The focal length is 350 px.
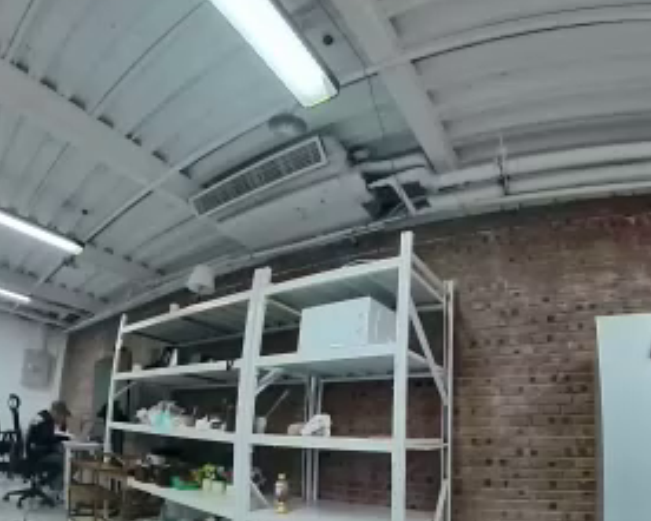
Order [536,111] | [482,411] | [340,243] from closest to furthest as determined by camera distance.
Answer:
[482,411] → [536,111] → [340,243]

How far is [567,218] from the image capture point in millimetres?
1912

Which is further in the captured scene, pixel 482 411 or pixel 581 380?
pixel 482 411

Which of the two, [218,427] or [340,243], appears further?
[340,243]

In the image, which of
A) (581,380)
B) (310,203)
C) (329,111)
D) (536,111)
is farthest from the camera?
(310,203)

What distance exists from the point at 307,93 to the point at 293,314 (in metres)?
1.36

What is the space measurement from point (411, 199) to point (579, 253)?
1121 millimetres

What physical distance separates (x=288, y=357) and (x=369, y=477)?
92.9cm

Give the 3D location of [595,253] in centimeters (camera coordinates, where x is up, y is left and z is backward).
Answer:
(13.4, -151.6, -170.6)

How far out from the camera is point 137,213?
3.59 m

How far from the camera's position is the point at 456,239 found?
2.32 metres

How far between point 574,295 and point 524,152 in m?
1.01

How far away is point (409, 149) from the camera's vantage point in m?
2.46

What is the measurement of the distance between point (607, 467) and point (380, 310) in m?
1.26

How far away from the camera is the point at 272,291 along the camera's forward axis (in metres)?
2.15

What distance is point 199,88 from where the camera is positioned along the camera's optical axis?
226.2cm

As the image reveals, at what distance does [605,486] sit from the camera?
774 mm

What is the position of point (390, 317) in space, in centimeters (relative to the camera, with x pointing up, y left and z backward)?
(-28.6, -32.6, -183.6)

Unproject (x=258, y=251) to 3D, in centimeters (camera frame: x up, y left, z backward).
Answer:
(8.7, 58.1, -331.8)

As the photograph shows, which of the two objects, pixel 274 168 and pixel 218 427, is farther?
pixel 274 168

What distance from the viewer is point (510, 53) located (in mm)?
1670

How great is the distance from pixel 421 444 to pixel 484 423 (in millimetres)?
523

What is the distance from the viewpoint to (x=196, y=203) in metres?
2.90
